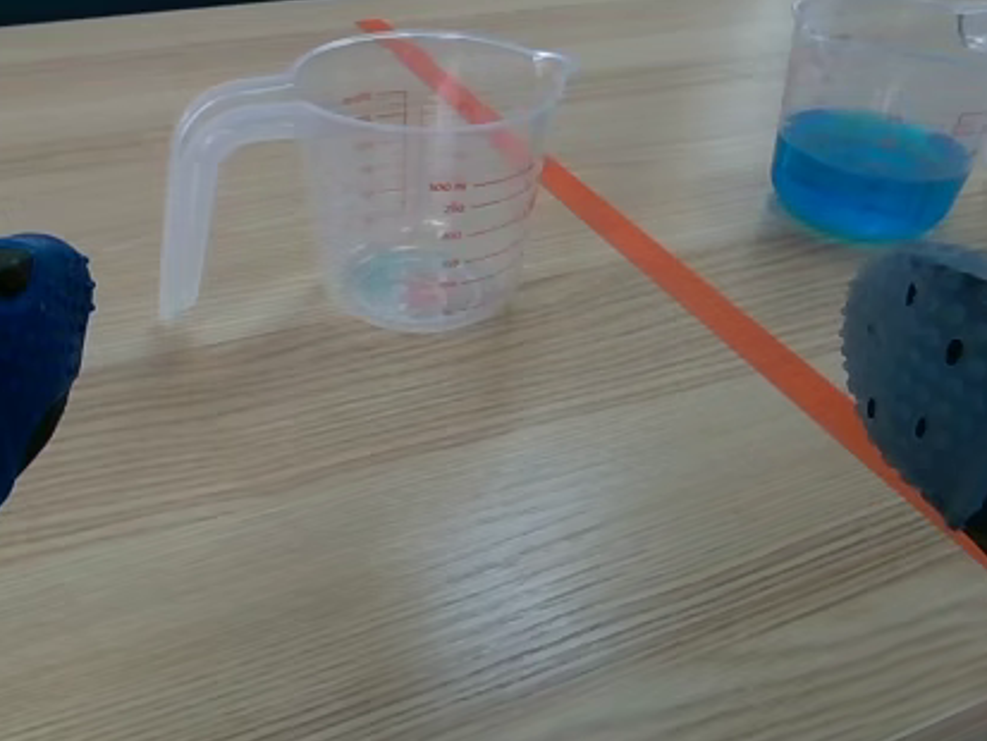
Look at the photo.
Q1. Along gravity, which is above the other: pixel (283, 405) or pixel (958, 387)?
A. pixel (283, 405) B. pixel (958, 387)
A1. B

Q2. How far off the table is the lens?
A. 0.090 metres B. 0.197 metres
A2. B

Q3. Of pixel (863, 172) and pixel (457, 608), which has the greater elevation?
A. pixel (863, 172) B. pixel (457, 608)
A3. A

